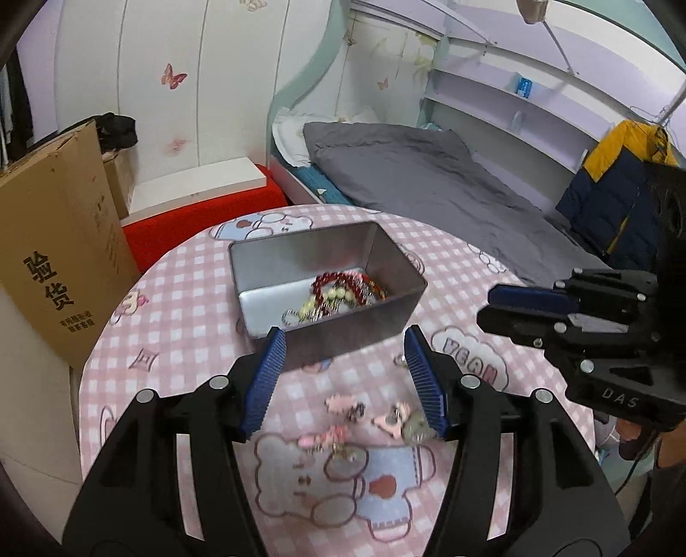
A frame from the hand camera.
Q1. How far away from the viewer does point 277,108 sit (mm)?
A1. roughly 1157 millimeters

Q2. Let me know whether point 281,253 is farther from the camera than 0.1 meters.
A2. yep

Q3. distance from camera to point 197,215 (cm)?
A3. roughly 95.0 centimeters

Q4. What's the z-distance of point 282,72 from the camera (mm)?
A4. roughly 1048 millimeters

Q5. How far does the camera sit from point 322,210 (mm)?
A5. roughly 373 millimeters

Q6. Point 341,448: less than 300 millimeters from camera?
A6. yep

